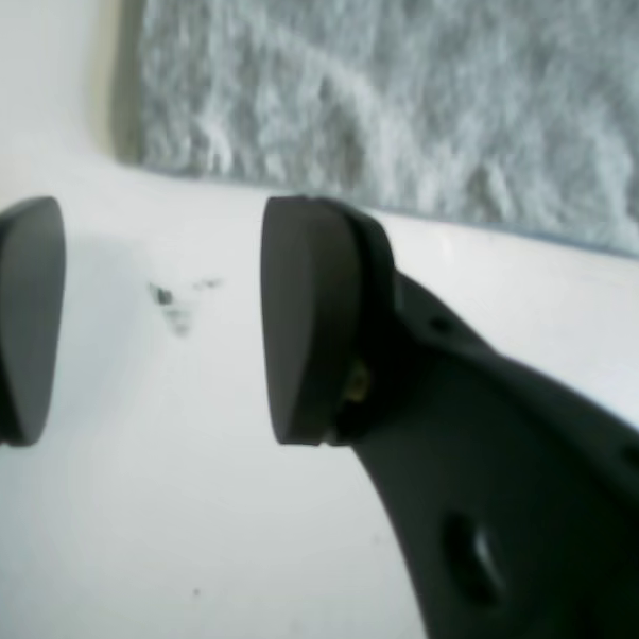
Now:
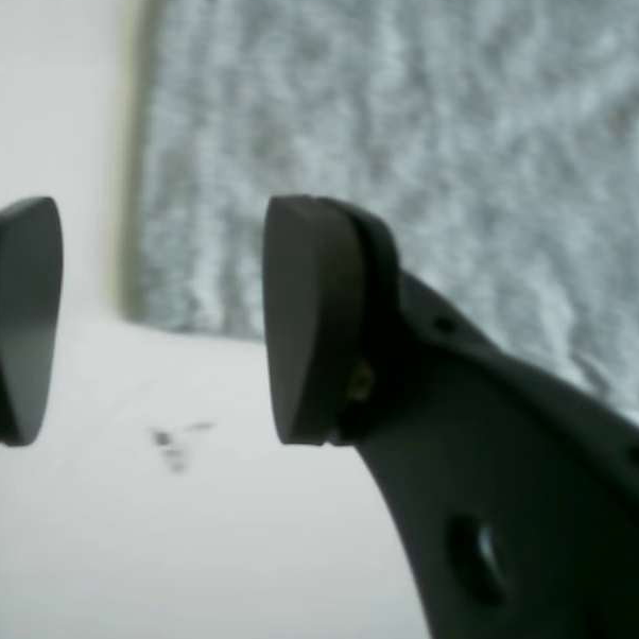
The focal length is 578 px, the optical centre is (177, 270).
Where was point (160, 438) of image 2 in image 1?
[164, 297]
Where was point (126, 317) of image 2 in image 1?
[124, 160]
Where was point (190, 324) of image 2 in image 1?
[196, 166]
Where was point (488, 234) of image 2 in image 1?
[539, 75]
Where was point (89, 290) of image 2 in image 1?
[80, 132]
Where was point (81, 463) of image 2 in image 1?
[82, 320]
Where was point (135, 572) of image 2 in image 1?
[145, 438]
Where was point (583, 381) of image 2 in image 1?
out of view
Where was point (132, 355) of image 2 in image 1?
[135, 202]
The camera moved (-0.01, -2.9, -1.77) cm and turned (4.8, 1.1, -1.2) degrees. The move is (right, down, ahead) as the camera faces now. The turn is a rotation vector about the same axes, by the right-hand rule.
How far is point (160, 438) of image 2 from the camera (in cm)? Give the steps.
In image 1: (164, 297)
Lens distortion: small
Without the rotation = (164, 297) rotated by (-4.8, -1.1, 1.2) degrees = (152, 345)
Shift in y = 345 - 438 = -93 px
Pixels from centre = 345 - 270 = 75 px
Depth = (focal length × move down - pixels from centre × move ahead) / shift = (578 × (-2.9) - 75 × (-1.77)) / (-93) = (-1676.2 - (-132.75)) / (-93) = -1543.45 / (-93) = 16.6 cm
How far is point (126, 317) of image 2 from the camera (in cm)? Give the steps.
In image 1: (124, 160)
Lens distortion: small
Without the rotation = (124, 160) rotated by (-4.8, -1.1, 1.2) degrees = (115, 208)
Shift in y = 208 - 317 = -109 px
Pixels from centre = 208 - 270 = -62 px
Depth = (focal length × move down - pixels from centre × move ahead) / shift = (578 × (-2.9) - (-62) × (-1.77)) / (-109) = (-1676.2 - 109.74) / (-109) = -1785.94 / (-109) = 16.4 cm
